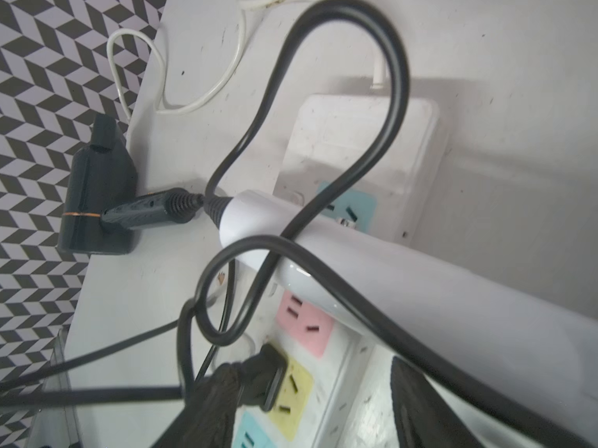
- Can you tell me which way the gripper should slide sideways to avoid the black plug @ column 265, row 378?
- right
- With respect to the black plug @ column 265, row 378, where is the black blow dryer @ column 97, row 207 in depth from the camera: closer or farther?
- farther
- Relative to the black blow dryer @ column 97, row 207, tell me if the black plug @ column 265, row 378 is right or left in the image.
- right
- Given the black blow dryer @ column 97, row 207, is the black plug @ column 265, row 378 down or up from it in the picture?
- down
